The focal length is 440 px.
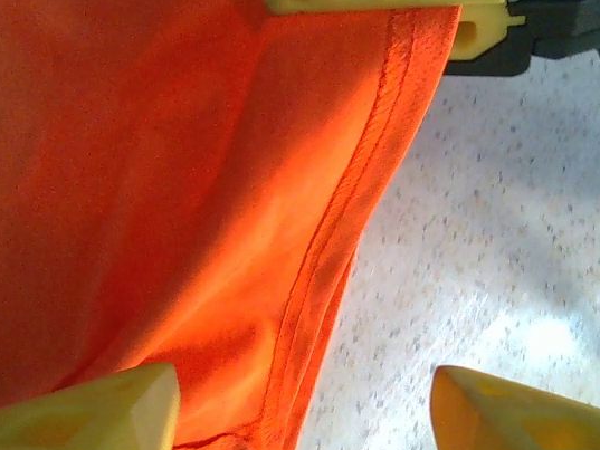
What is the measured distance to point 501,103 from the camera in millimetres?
261

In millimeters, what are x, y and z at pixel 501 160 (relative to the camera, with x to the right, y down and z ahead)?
(118, -38, 256)

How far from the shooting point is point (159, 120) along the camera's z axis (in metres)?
0.178

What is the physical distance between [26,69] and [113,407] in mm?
184

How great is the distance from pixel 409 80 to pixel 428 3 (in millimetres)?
19

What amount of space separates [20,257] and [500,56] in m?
0.195

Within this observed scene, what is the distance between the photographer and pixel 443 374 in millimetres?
86

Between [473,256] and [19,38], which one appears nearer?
[19,38]

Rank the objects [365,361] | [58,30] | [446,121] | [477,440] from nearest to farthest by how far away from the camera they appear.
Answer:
[477,440] → [58,30] → [365,361] → [446,121]

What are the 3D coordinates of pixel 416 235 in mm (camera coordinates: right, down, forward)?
(65, 6, 245)

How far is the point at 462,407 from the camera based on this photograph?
7.7cm

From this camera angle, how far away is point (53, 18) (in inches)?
7.60

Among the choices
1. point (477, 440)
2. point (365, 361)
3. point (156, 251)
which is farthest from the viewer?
point (365, 361)

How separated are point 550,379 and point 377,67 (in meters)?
0.217

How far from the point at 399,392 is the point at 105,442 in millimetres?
198

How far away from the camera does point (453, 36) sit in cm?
10.5

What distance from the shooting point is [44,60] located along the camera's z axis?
0.635ft

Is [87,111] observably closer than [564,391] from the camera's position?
Yes

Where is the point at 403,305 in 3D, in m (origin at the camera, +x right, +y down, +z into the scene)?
(0.057, 0.044, 0.239)

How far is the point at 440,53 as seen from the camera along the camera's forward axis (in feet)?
0.354

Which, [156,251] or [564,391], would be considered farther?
[564,391]

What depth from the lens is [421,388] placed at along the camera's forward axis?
0.234m

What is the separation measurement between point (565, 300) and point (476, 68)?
7.47 inches
